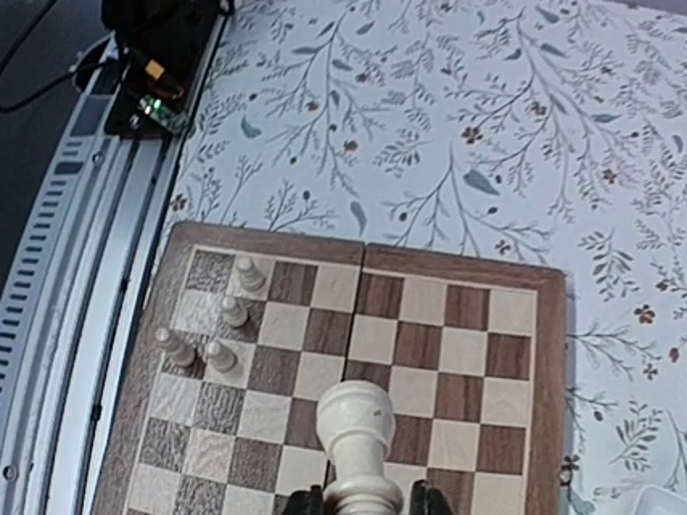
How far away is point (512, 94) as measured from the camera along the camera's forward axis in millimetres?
476

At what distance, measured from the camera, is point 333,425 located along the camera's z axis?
0.111m

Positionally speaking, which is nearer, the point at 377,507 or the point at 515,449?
the point at 377,507

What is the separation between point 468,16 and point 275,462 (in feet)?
1.530

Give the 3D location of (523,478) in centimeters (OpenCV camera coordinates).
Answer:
(10.8, 13.6, 30.4)

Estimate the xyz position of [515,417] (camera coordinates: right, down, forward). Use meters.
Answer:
(0.107, 0.101, 0.322)

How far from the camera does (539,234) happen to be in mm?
408

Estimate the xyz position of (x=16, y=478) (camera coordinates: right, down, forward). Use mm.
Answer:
(-235, 161, 327)

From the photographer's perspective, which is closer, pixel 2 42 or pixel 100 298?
pixel 100 298

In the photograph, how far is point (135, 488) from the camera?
1.007ft

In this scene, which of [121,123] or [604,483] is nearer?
[604,483]

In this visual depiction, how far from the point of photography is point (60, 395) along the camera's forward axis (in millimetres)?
359

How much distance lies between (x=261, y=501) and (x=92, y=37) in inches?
19.98

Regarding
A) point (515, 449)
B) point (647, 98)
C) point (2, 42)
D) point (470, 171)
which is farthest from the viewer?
point (2, 42)

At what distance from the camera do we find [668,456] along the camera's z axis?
324 millimetres

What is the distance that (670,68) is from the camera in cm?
49.5

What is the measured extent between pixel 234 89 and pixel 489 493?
1.309 feet

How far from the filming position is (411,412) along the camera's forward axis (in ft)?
1.070

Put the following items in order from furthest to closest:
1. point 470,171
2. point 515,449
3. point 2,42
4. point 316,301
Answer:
point 2,42 > point 470,171 > point 316,301 > point 515,449

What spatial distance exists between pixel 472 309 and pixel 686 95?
0.359 metres

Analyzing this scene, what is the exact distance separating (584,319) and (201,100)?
0.378 meters

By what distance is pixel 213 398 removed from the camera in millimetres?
334

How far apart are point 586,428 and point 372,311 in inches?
6.66
